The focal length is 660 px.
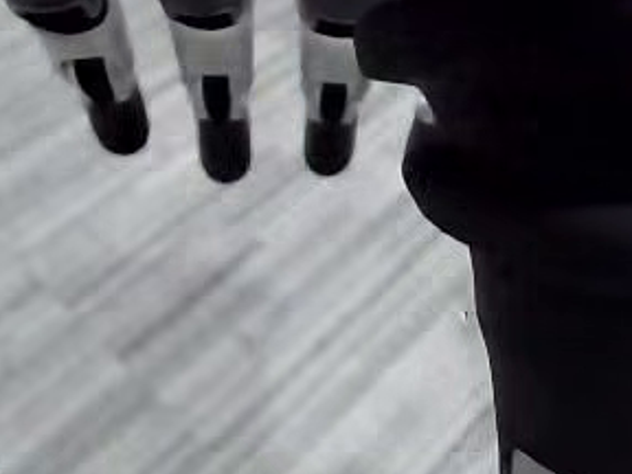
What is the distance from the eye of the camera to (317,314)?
63.0cm

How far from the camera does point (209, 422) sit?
55.8 cm

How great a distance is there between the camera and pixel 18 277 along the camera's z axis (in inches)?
23.61

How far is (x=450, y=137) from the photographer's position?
6.5 cm

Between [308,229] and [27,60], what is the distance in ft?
1.200

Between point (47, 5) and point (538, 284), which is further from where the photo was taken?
point (47, 5)

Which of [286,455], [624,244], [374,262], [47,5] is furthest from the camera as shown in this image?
[374,262]

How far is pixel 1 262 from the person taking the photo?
605 mm

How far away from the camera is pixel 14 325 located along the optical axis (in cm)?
57.5

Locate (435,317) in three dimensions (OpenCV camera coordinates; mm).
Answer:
(115, 79, 648)

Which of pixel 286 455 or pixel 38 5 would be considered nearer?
pixel 38 5

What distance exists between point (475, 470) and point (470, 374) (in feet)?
0.294

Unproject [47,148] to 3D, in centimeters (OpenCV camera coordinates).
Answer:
(-27.8, -9.0, 68.0)

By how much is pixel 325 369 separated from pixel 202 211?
0.204 meters

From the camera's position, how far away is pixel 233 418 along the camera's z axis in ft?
1.848

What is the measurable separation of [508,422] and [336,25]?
0.084m

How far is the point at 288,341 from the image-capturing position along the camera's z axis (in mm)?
611

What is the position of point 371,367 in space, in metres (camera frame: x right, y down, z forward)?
(0.051, 0.122, 0.610)

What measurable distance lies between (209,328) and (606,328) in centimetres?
56.7

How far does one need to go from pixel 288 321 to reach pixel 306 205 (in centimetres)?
13.5

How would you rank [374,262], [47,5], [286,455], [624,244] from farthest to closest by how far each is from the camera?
1. [374,262]
2. [286,455]
3. [47,5]
4. [624,244]

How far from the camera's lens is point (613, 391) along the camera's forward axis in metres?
0.061
